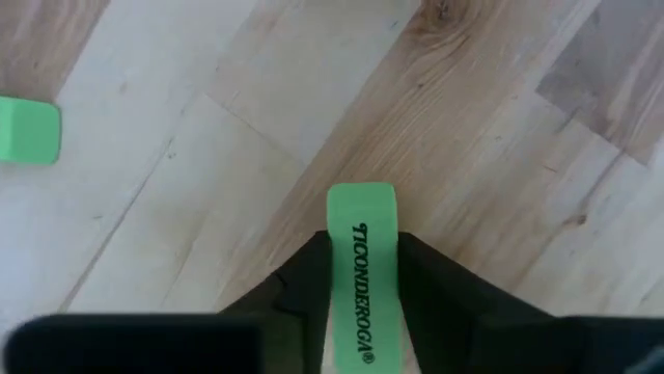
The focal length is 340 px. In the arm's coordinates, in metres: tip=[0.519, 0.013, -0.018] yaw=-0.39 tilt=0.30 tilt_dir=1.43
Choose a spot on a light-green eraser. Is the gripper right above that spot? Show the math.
Light-green eraser: pixel (361, 224)
Spot straight below the gripper: (364, 245)
Offset right in the image ~ -0.001 m
Offset up in the image ~ 0.009 m
Image right, in the arm's axes = (cos(yaw), sin(yaw)) = (cos(-0.39), sin(-0.39)) = (0.925, -0.380)
Image up, in the arm's axes = (-sin(yaw), cos(yaw)) = (0.380, 0.925)
Move = offset right * image right + offset up * image up = -0.001 * (0.925, -0.380) + 0.009 * (0.380, 0.925) = (0.002, 0.009) m
Target = tip + move = (0.519, 0.013) + (0.002, 0.009) = (0.521, 0.022) m
Length of the move = sqrt(0.002**2 + 0.009**2) = 0.009 m
Lined up (within 0.02 m)? 0.009 < 0.02, so yes
